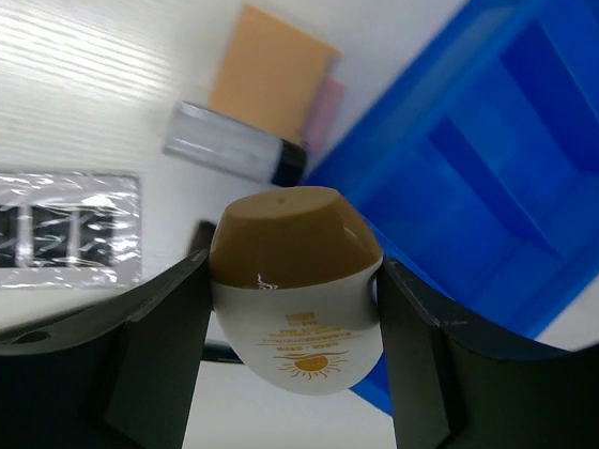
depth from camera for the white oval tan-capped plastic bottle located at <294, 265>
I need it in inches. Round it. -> About 5 in
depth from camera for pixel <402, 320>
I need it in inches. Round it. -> About 4 in
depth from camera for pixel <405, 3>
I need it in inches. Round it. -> About 11 in
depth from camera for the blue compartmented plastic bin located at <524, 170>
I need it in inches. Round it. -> About 14 in
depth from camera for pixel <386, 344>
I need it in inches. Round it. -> About 5 in
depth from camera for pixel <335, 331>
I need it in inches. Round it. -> About 5 in
